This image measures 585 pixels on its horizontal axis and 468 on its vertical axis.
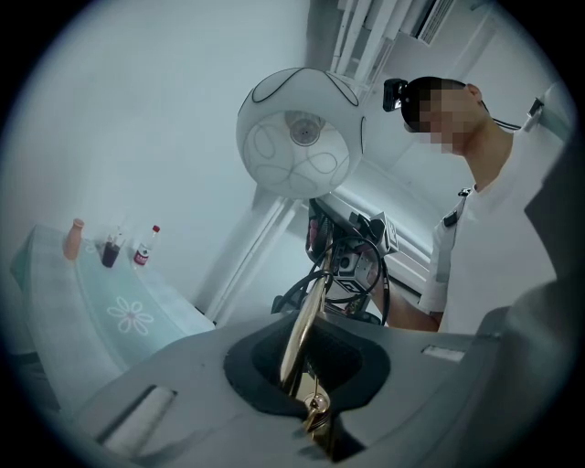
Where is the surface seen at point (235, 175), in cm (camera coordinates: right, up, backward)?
(-51.9, 51.7, -111.4)

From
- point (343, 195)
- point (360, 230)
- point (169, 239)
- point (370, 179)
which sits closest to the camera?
point (360, 230)

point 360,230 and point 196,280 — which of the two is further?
point 196,280

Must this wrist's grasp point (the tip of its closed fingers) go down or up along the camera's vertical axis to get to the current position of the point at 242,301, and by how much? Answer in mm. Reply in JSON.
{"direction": "down", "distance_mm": 682}

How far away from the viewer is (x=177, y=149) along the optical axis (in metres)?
0.513

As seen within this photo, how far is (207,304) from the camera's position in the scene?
1.344 m

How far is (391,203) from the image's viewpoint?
1815 mm

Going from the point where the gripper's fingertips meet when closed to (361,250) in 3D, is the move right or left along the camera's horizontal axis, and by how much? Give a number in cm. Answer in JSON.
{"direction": "right", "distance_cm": 10.2}

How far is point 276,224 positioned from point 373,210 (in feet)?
3.440

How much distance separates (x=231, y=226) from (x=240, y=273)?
0.552 m

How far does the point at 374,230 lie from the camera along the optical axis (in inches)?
8.46

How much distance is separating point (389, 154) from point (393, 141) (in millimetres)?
235

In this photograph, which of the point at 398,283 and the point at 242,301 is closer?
the point at 242,301

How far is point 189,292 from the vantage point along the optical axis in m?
1.234

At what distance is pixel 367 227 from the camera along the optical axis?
0.704 feet

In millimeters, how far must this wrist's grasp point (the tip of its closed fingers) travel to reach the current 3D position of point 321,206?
140

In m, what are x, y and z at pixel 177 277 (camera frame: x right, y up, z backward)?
(-1.039, -0.387, -0.989)

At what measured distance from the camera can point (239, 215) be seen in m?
1.560

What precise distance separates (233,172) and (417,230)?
2.594m

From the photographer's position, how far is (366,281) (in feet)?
0.662

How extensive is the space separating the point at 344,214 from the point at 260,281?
1.465 meters

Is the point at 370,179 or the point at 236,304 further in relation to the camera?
the point at 370,179

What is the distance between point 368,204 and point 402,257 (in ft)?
3.613

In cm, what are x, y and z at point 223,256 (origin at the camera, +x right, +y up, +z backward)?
(-81.7, -25.8, -148.6)

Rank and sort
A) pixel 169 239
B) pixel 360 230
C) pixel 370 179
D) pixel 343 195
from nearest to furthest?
pixel 360 230
pixel 169 239
pixel 343 195
pixel 370 179

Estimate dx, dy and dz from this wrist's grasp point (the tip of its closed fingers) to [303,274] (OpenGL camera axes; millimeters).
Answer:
(109, -426, -1478)

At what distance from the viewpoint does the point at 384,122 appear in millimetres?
1354
